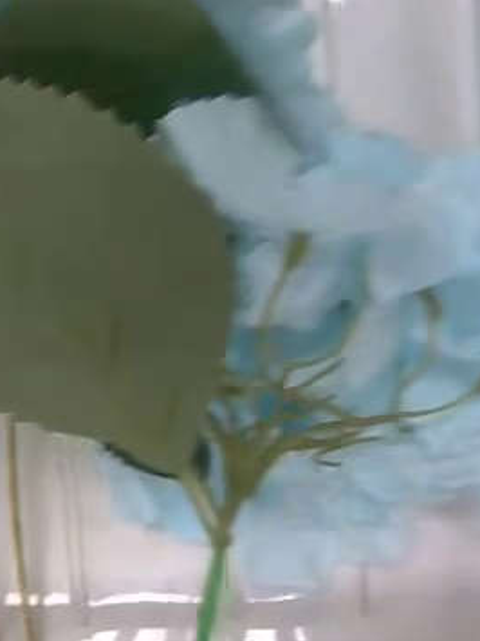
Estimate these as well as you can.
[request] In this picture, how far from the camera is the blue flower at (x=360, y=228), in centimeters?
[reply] Around 15.2 centimetres.
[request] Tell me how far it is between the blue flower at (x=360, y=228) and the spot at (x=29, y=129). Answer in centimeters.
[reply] Estimated: 7.2 centimetres.
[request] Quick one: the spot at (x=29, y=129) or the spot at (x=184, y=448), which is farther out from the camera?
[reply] The farther one is the spot at (x=184, y=448).
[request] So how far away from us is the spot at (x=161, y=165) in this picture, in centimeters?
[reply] 14.6 centimetres.
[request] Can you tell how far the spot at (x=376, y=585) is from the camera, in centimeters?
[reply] Somewhere near 27.3 centimetres.
